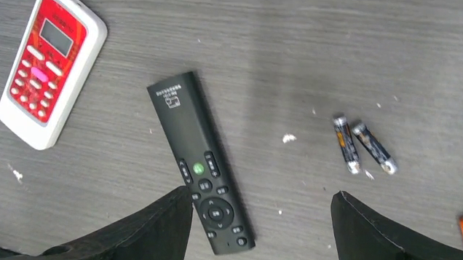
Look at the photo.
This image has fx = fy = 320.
**How far off are the gripper fingertips from the red-and-white remote at x=65, y=35?
A. 98.0 cm
B. 20.7 cm
C. 34.7 cm
D. 58.3 cm**
B. 20.7 cm

**How much do the fingers need to go left or right to get in line with the long black remote control at x=176, y=95?
A. 6.5 cm to the right
B. 6.5 cm to the left**
B. 6.5 cm to the left

**How far does the hand have to reach forward to get level with the long black remote control at x=176, y=95?
A. 21.2 cm
B. 10.4 cm
C. 5.1 cm**
B. 10.4 cm

